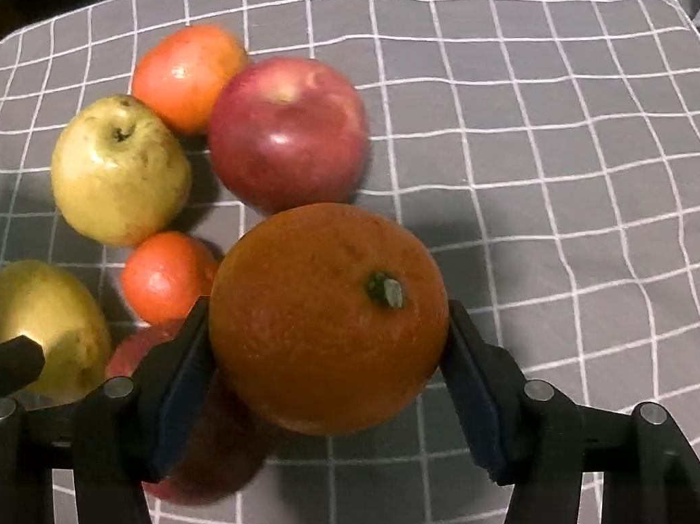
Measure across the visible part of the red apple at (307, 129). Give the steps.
Actual span ≈ 6.6 cm
Edge pixels: (209, 145), (366, 120)
Span in pixels = √((366 − 209)² + (145 − 120)²) = 159 px
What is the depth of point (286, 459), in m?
0.16
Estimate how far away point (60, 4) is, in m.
0.62
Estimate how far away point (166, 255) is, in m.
0.17
